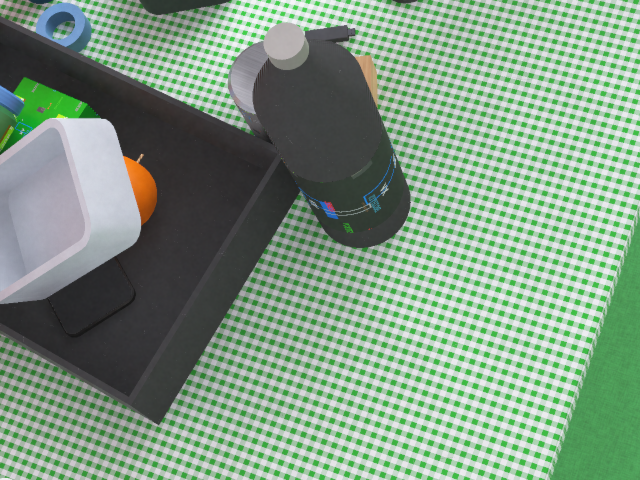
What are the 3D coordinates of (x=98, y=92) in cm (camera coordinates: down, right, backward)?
(-14.6, -22.0, -135.9)

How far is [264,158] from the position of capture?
1.252 m

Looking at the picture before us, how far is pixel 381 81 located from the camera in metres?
1.299

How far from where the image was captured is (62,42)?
4.492ft

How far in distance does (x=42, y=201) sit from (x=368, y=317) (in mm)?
310

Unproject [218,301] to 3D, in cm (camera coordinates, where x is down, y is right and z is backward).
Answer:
(5.5, -9.1, -122.3)

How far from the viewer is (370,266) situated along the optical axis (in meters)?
1.236

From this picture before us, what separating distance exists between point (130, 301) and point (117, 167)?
6.63 inches

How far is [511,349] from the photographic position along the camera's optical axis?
3.877ft

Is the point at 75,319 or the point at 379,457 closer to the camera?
the point at 379,457

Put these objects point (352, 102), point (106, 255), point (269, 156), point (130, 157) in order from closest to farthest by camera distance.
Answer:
point (352, 102) < point (106, 255) < point (269, 156) < point (130, 157)

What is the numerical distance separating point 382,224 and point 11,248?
0.340 m

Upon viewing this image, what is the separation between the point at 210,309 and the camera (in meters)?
1.215

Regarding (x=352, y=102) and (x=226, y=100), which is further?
(x=226, y=100)

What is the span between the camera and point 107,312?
1263 mm

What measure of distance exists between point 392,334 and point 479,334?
3.02 inches

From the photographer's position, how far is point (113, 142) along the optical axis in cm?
115.2
